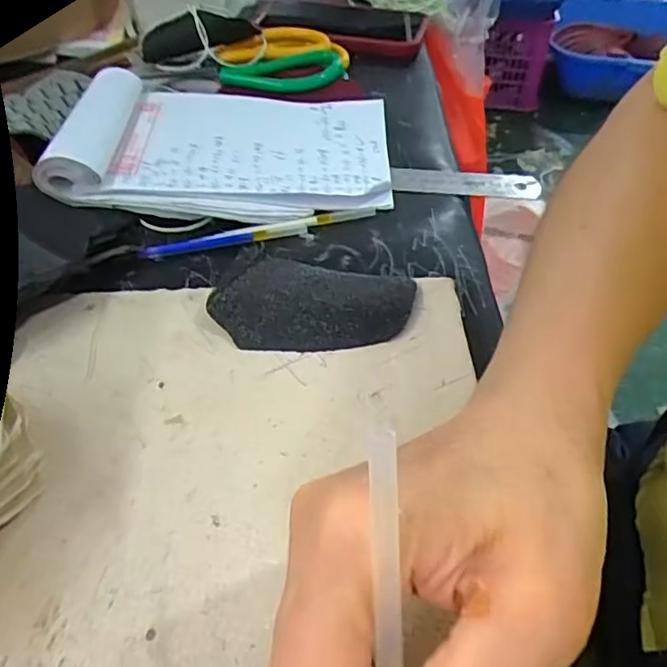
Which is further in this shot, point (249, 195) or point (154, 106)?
point (154, 106)

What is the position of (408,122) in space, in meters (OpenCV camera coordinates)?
(0.060, -0.168, 0.485)

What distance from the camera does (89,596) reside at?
0.726ft

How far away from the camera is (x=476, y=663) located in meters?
0.12

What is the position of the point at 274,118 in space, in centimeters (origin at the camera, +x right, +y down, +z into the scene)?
(-4.6, -16.8, 47.2)

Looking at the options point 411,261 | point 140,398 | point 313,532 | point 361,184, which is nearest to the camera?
point 313,532

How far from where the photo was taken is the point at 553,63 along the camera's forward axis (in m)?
2.12

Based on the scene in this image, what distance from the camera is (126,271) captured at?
37.3cm

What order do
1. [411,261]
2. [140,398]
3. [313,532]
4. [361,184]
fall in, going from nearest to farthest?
[313,532]
[140,398]
[411,261]
[361,184]

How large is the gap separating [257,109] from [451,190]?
168mm

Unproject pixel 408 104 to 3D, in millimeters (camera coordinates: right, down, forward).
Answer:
(62, -190, 503)

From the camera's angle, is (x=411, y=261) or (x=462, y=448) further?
(x=411, y=261)

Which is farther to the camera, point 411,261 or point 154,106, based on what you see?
point 154,106

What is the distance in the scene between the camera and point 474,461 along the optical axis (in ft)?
0.50

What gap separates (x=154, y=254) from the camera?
37.9 centimetres

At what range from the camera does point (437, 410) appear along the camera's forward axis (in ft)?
0.90

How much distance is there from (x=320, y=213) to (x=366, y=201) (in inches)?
1.30

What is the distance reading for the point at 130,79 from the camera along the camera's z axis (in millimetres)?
466

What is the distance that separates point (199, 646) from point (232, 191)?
0.928 ft

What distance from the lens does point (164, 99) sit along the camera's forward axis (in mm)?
476

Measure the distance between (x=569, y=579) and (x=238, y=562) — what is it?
134 millimetres

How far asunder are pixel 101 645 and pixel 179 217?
0.874 feet

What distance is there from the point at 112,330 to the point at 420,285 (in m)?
0.16
